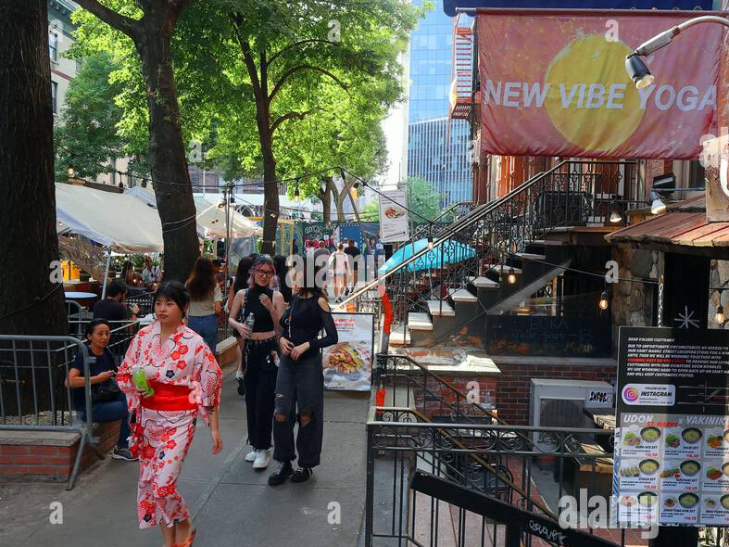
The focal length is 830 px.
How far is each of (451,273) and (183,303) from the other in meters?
10.5

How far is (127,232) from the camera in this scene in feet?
46.9

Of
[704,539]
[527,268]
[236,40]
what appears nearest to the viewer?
[704,539]

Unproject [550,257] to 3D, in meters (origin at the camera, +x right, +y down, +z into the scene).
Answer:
(3.06, -0.26, 13.91)

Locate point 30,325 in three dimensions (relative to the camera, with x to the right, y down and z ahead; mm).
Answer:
(-3080, 483, 7565)

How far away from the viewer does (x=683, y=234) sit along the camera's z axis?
5.29 metres

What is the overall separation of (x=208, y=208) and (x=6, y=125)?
16894 millimetres

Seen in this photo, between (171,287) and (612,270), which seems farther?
(612,270)

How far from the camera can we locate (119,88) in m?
40.1

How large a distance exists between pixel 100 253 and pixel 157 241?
1.77 meters

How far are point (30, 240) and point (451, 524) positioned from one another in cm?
458

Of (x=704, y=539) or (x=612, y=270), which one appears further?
(x=612, y=270)

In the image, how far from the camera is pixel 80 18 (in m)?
22.8

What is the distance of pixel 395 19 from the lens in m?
23.8

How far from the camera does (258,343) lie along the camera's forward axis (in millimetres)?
7359

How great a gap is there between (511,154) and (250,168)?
30.4 meters

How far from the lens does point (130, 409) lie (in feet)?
17.4

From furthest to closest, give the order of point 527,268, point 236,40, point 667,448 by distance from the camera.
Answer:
point 236,40 > point 527,268 > point 667,448

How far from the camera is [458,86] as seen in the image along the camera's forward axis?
1054 inches

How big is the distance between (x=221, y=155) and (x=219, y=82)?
13620 mm

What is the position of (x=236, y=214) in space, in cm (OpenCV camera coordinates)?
(-450, -205, 2932)

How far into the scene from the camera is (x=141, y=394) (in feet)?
17.2

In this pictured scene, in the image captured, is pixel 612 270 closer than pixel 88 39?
Yes
